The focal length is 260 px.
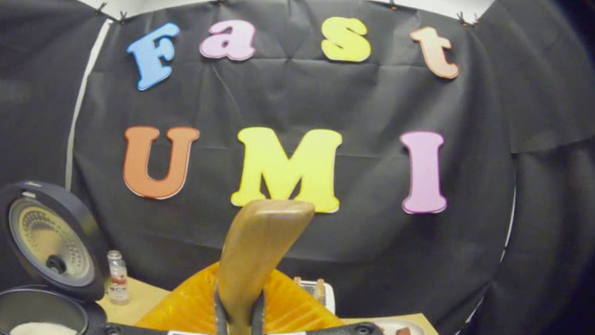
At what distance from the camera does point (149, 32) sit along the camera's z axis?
2.944ft

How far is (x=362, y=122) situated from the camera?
2.801 feet

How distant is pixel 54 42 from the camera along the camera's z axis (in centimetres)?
53.6

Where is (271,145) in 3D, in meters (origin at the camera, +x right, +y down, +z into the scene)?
(-0.088, -0.085, 0.850)

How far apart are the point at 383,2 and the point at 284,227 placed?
4.417 feet

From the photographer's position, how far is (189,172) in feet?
2.64

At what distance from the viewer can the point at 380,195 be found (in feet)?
2.60

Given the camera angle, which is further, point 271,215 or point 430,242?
point 430,242

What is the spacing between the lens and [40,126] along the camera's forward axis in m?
0.56

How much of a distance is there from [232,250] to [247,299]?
0.096ft

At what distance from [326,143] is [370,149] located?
0.514 feet

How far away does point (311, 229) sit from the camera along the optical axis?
78.7 centimetres

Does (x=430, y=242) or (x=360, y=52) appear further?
(x=360, y=52)

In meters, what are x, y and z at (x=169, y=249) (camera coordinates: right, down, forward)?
(-0.433, 0.335, 0.752)

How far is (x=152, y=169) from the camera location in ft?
2.60

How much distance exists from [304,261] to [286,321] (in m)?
0.74

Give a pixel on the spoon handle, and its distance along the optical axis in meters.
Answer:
(257,254), 0.093 meters

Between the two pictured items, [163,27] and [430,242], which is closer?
[430,242]
